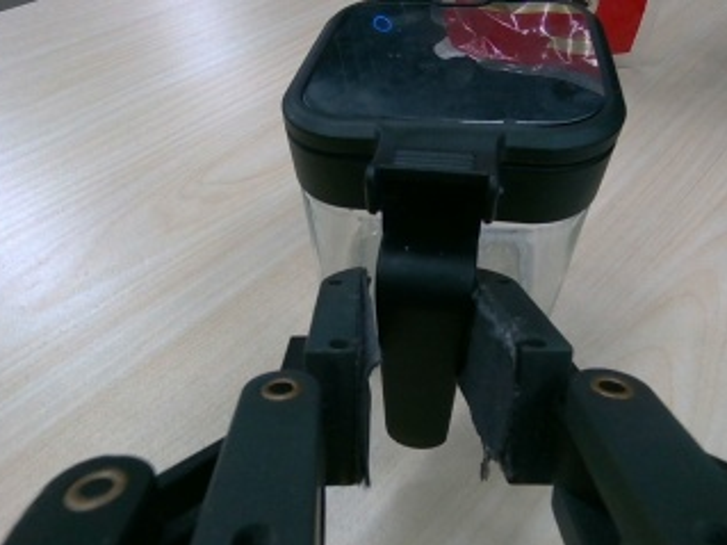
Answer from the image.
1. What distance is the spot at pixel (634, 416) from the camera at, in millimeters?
The depth is 62mm.
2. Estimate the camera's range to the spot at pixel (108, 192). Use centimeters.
The spot at pixel (108, 192) sits about 24.1cm away.
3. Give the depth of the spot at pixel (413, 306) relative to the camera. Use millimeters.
It's 82mm away.
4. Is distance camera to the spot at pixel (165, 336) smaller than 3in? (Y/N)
N
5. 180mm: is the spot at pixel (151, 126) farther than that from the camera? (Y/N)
Y
